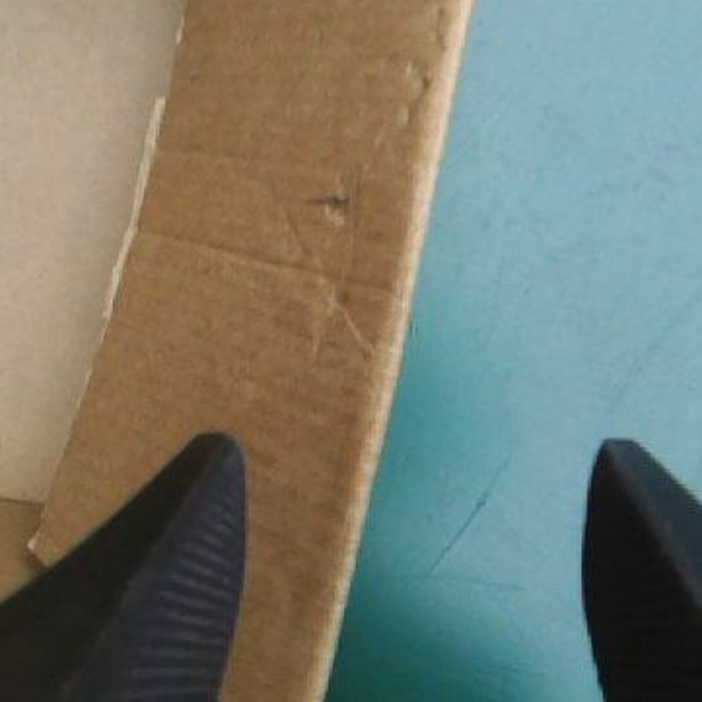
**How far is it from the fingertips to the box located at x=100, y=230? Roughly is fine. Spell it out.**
Eighteen centimetres.

